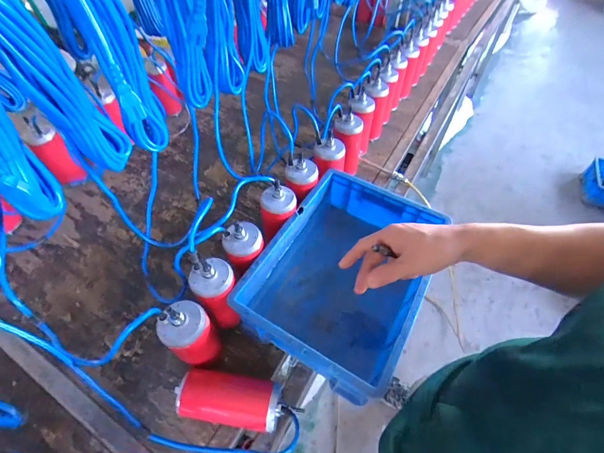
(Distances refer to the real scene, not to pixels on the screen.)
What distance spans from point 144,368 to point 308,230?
0.44 metres

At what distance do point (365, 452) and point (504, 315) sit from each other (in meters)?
0.86

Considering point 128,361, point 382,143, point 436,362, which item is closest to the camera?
point 128,361

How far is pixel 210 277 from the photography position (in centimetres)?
54.5

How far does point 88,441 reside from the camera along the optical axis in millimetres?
543

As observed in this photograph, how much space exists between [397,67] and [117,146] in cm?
88.0

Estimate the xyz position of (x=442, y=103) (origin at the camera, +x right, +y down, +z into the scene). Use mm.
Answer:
(512, -447, 1136)

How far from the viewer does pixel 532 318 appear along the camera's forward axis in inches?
54.44

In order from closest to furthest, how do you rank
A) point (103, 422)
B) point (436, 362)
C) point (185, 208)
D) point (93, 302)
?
1. point (103, 422)
2. point (93, 302)
3. point (185, 208)
4. point (436, 362)

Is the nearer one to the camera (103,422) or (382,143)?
(103,422)

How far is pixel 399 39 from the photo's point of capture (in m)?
1.06

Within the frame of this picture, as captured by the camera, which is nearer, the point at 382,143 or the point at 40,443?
the point at 40,443

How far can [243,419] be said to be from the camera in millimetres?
516

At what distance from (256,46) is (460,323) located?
4.653ft

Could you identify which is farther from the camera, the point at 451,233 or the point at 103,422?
the point at 103,422

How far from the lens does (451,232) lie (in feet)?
1.31

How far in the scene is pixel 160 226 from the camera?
0.82m

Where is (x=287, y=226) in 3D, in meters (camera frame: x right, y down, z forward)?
(-0.031, 0.000, 0.642)

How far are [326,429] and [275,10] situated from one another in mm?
1367

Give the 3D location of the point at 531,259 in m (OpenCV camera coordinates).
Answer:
(0.285, 0.041, 0.387)

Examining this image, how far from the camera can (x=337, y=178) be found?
0.74 meters

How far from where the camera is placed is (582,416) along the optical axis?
0.648 feet

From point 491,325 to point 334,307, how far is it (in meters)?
1.14
